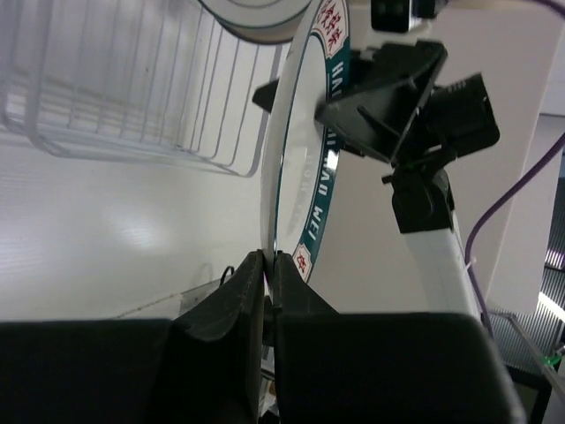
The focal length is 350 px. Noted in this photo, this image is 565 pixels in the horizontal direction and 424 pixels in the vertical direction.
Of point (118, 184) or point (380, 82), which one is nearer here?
point (380, 82)

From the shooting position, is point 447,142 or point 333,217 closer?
point 447,142

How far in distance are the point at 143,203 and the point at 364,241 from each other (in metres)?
0.700

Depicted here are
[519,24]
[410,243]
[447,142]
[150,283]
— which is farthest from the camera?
[519,24]

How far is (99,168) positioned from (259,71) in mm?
369

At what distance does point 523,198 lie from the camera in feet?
3.405

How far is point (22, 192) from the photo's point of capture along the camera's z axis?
0.319 meters

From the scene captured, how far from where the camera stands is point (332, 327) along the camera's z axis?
3.3 centimetres

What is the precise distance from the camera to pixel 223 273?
2.331 feet

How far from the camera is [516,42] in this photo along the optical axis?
0.855m

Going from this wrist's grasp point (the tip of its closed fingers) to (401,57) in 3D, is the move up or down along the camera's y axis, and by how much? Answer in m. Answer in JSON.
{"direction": "up", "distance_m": 0.145}

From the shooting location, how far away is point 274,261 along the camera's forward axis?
0.124 metres

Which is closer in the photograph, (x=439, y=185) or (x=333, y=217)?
(x=439, y=185)

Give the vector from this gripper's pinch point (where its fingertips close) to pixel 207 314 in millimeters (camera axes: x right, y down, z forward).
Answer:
(-11, 5, -71)

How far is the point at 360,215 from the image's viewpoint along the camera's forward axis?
1.016 m

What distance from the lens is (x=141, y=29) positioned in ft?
1.291

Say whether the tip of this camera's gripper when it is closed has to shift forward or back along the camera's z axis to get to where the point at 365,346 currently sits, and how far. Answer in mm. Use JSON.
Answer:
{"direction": "back", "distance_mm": 117}

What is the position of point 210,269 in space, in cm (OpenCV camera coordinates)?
(-14.4, 11.0, 66.2)

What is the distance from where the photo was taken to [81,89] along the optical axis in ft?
1.138

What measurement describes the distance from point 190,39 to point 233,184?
0.884 ft

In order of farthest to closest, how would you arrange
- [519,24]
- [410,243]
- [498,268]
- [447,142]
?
1. [498,268]
2. [519,24]
3. [410,243]
4. [447,142]

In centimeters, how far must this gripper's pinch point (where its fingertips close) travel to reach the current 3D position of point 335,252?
92.2

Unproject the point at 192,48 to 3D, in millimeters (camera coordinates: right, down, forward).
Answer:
(-129, -227, 476)

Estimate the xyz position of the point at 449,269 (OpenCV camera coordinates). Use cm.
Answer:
(19.4, 6.8, 40.8)

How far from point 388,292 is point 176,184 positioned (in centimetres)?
71.3

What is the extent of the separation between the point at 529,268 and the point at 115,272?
45.23 inches

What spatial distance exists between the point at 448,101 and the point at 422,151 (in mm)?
59
